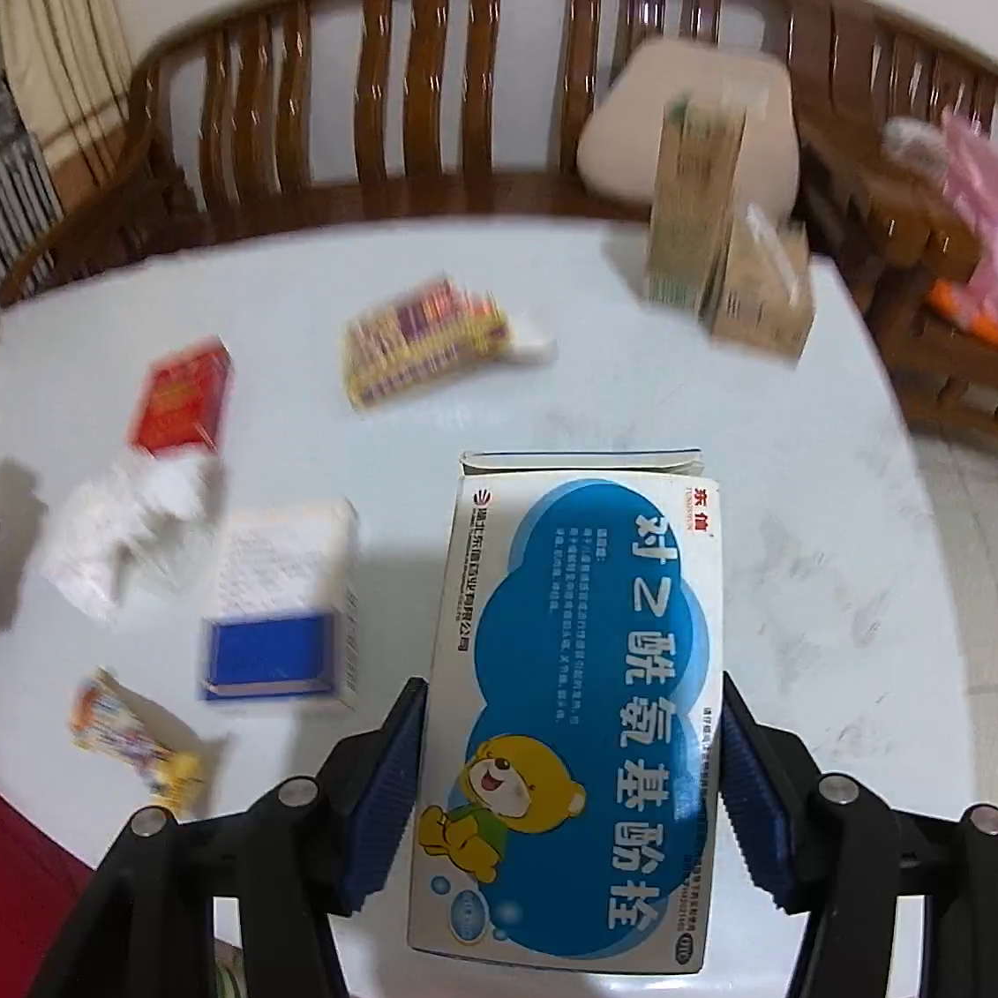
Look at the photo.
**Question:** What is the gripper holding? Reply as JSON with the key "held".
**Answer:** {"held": "blue-and-white medicine box"}

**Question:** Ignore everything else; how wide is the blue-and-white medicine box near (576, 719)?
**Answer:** about 5.4 centimetres

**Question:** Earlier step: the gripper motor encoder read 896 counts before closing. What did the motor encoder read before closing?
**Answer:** It read 896 counts.

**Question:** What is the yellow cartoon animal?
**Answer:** It is a cartoon bear.

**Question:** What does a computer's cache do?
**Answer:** A cache keeps frequently used data close at hand so it can be accessed faster.

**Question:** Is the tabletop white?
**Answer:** Yes, the tabletop is white.

